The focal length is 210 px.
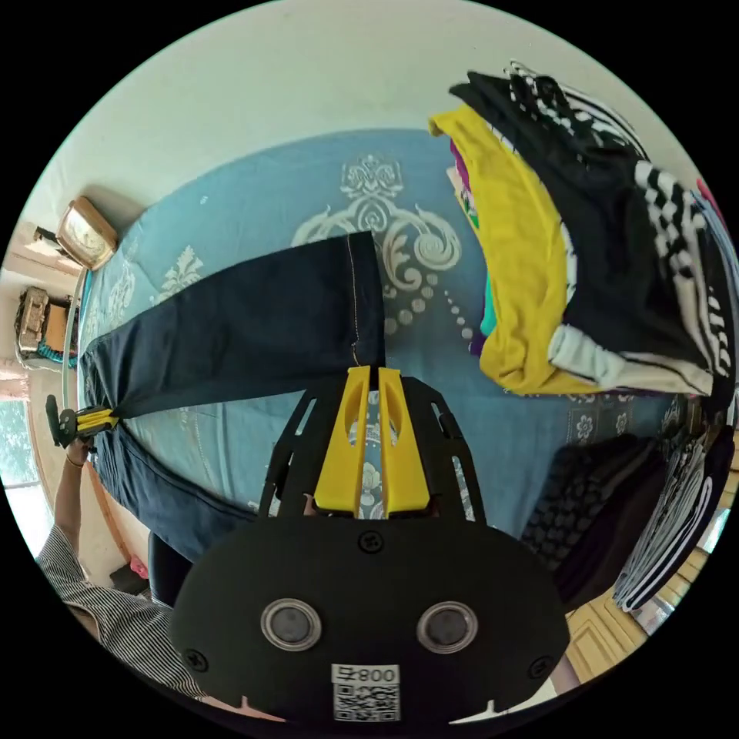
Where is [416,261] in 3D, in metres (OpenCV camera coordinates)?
(0.061, -0.157, 0.269)

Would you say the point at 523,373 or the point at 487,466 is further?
the point at 487,466

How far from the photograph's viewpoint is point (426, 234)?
0.880 ft

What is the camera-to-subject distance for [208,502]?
27.7cm

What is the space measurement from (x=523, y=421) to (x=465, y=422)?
0.09 meters

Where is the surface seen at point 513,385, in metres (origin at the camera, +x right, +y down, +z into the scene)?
(0.081, 0.006, 0.109)

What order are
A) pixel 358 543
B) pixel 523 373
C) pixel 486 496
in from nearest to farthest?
1. pixel 358 543
2. pixel 523 373
3. pixel 486 496

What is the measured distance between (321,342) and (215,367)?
0.18m

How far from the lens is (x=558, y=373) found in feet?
0.33

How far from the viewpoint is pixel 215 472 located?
28.9 cm

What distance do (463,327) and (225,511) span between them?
1.547 feet

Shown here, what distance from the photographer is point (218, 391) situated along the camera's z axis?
0.28 metres

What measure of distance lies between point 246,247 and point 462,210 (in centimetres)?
36.1

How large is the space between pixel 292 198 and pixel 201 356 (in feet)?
1.02

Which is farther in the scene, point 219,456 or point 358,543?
point 219,456

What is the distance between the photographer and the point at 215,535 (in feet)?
0.93

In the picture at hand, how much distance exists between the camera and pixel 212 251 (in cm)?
30.1

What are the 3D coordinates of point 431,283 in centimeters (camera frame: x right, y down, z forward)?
(7.9, -12.3, 26.6)

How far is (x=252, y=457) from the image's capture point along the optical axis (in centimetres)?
28.4

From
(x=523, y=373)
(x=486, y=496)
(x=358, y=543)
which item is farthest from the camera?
(x=486, y=496)

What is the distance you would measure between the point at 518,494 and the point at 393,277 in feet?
1.17

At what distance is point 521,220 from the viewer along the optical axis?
0.349ft
